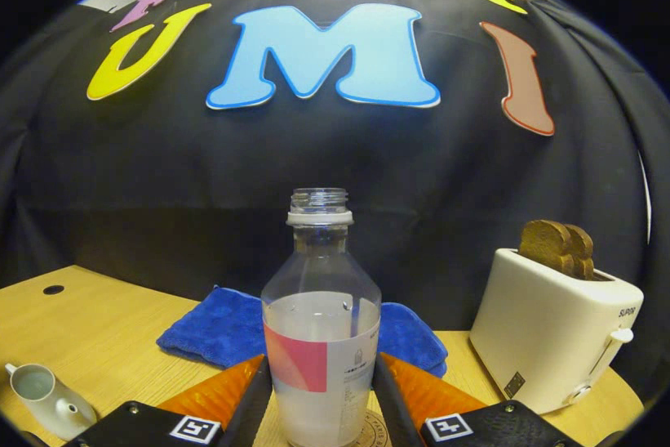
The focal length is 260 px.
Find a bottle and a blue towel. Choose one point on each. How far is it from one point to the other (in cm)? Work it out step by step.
Bottle: pixel (320, 297), depth ≈ 10.3 cm
Blue towel: pixel (215, 336), depth ≈ 28.0 cm
Gap in the image plane ≈ 16.2 cm
Depth gap = 28.0 - 10.3 = 17.7 cm
Distance = √(gap in the image plane² + depth gap²) = √(16.2² + 17.7²) = 24.0 cm
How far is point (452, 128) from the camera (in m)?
0.309
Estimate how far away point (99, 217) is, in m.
0.384
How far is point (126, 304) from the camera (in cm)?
35.8
